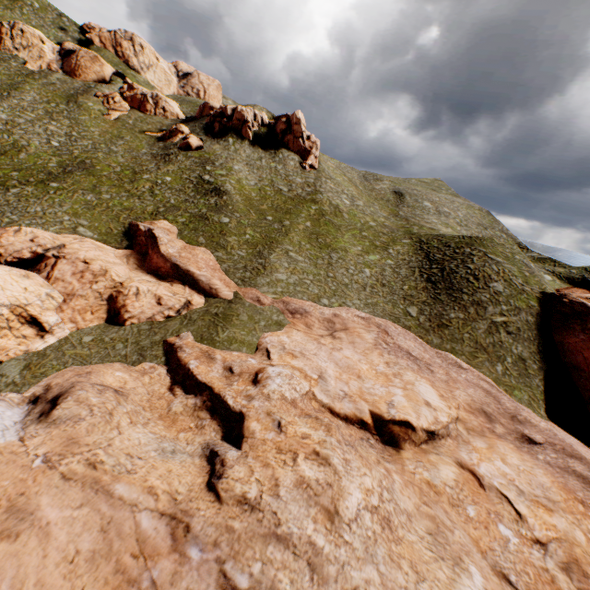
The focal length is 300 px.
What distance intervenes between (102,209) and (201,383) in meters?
31.8

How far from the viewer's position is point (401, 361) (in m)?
25.0

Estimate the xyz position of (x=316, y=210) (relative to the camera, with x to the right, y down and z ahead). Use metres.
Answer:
(3.48, -13.56, 47.44)

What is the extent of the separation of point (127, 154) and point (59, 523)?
5559 cm

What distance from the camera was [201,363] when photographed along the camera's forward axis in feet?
69.8

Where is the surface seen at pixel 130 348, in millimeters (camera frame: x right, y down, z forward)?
(-13326, 4293, 23891)

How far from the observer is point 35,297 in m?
23.8

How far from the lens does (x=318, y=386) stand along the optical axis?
20797 millimetres

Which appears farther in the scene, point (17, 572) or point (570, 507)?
point (570, 507)

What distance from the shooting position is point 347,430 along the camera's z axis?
59.9 feet

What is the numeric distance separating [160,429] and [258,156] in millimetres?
53311

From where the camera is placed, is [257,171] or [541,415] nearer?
[541,415]

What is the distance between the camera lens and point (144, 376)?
20859 mm

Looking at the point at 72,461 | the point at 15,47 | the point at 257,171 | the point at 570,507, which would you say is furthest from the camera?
the point at 15,47

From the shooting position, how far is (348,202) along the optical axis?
54.6m

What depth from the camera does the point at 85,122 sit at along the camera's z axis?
55094 millimetres

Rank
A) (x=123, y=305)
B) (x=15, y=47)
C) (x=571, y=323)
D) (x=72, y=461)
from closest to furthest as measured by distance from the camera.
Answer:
(x=72, y=461) → (x=123, y=305) → (x=571, y=323) → (x=15, y=47)

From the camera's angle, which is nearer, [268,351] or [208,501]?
[208,501]

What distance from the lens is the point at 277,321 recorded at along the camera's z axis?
2773 centimetres

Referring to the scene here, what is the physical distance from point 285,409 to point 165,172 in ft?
149

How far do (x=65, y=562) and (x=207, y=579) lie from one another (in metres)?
5.04

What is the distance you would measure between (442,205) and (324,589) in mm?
72674

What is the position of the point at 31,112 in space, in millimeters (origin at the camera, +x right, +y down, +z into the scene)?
(-46282, -32017, 51875)
